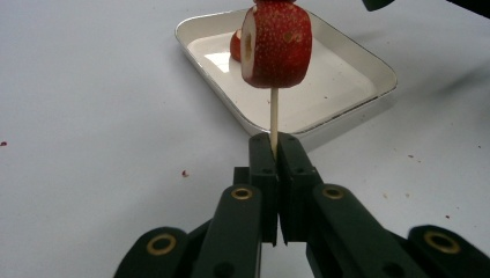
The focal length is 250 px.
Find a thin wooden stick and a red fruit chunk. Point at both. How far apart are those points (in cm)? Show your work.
Thin wooden stick: at (274, 146), depth: about 9.5 cm
Red fruit chunk: at (276, 28), depth: about 7.8 cm
Difference in the image plane: about 3.7 cm
Depth difference = 9.5 - 7.8 = 1.7 cm
Total distance = sqrt(difference in the image plane^2 + depth difference^2) = sqrt(3.7^2 + 1.7^2) = 4.1 cm
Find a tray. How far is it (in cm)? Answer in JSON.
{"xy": [349, 78], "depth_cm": 22.4}
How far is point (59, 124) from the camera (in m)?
0.15
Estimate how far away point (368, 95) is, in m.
0.21
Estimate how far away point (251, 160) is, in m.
0.09
